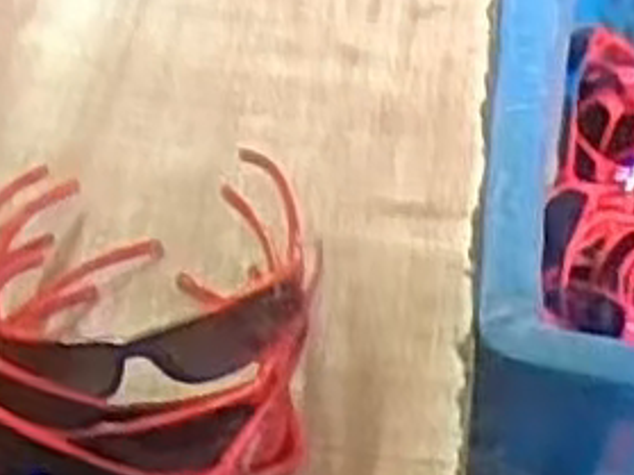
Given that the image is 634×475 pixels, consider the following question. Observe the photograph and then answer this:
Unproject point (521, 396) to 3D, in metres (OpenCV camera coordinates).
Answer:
(0.085, 0.067, 0.637)

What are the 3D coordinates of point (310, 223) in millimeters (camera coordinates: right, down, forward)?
(-3, -6, 655)

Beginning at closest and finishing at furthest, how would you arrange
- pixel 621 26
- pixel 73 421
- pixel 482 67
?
1. pixel 73 421
2. pixel 482 67
3. pixel 621 26

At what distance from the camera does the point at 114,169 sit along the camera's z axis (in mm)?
680

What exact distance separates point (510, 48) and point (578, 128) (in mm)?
408

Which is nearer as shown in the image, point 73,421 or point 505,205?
point 73,421

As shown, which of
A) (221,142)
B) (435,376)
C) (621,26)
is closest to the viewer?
(435,376)

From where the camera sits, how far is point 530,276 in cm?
65.7

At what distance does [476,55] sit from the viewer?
2.511 ft

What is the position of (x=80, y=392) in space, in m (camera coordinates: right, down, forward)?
(-0.085, 0.055, 0.541)

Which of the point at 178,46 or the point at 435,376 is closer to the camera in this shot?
the point at 435,376

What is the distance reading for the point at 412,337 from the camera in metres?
0.623

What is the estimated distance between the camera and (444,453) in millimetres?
580

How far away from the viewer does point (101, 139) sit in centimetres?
69.3

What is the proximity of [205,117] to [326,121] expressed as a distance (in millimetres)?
60

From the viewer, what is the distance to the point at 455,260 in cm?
65.5

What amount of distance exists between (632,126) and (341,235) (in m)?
0.553

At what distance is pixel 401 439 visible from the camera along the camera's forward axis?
0.585 meters

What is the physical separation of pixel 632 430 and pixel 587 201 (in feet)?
1.529

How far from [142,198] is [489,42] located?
0.216 m

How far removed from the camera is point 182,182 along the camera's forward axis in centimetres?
67.7

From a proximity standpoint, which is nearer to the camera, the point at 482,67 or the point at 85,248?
the point at 85,248

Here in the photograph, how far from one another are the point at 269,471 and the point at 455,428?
9.1 cm
